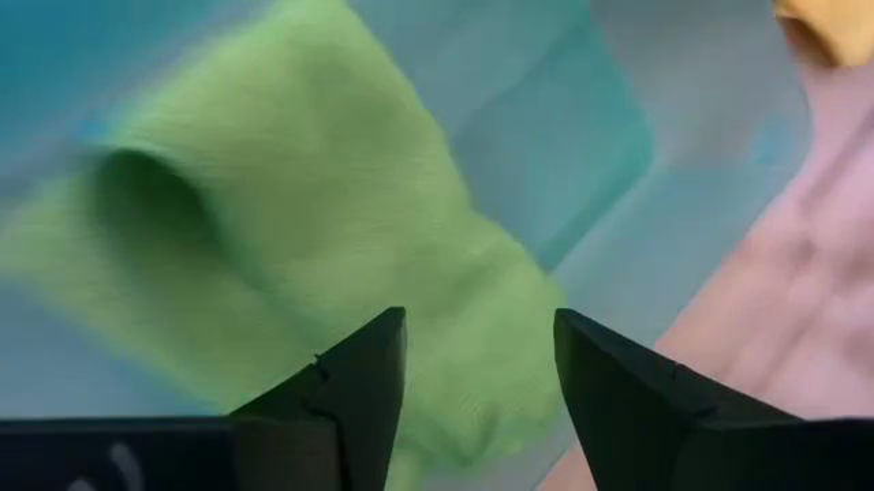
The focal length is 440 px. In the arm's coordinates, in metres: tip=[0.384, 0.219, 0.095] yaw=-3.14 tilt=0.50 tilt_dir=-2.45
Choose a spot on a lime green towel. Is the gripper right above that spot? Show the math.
Lime green towel: at (262, 217)
Where the gripper would land: (411, 298)
Offset right in the image ≈ -0.050 m
Offset up in the image ≈ 0.028 m
Image right, in the arm's axes = (cos(yaw), sin(yaw)) = (cos(-3.14), sin(-3.14)) = (-1.000, -0.002)
Image up, in the arm's axes = (-sin(yaw), cos(yaw)) = (0.002, -1.000)
Move = offset right · image right + offset up · image up = -0.050 · (-1.000, -0.002) + 0.028 · (0.002, -1.000) = (0.050, -0.028) m
Target = tip + move = (0.384, 0.219) + (0.050, -0.028) = (0.434, 0.191) m
Distance to move = √(0.050² + (-0.028)²) = 0.057 m
Lined up (within 0.02 m)? 0.057 ≥ 0.02, so no
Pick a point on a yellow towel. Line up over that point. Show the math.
Yellow towel: at (839, 32)
Where the gripper would land: (411, 298)
Offset right in the image ≈ 0.272 m
Offset up in the image ≈ 0.144 m
Image right, in the arm's axes = (cos(yaw), sin(yaw)) = (cos(-3.14), sin(-3.14)) = (-1.000, -0.002)
Image up, in the arm's axes = (-sin(yaw), cos(yaw)) = (0.002, -1.000)
Move = offset right · image right + offset up · image up = 0.272 · (-1.000, -0.002) + 0.144 · (0.002, -1.000) = (-0.272, -0.145) m
Target = tip + move = (0.384, 0.219) + (-0.272, -0.145) = (0.112, 0.074) m
Distance to move = √((-0.272)² + (-0.145)²) = 0.308 m
Lined up before moving (within 0.02 m)? 0.308 ≥ 0.02, so no
